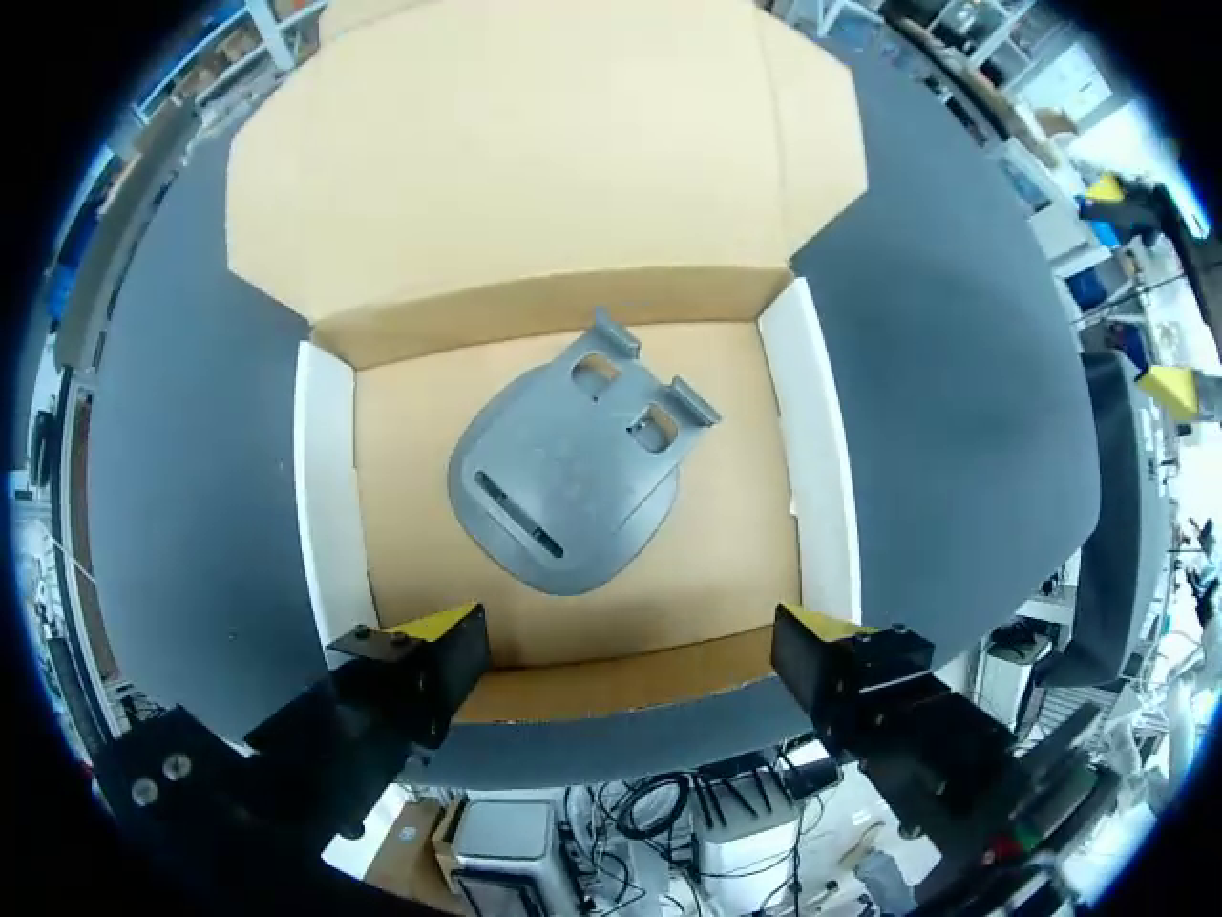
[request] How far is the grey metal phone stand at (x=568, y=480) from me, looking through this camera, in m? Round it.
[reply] 0.15 m
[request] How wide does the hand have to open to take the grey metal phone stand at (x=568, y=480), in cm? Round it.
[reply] 9 cm
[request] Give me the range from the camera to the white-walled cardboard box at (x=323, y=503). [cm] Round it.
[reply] 13 cm
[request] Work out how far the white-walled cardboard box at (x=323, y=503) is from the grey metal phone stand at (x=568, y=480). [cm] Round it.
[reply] 10 cm
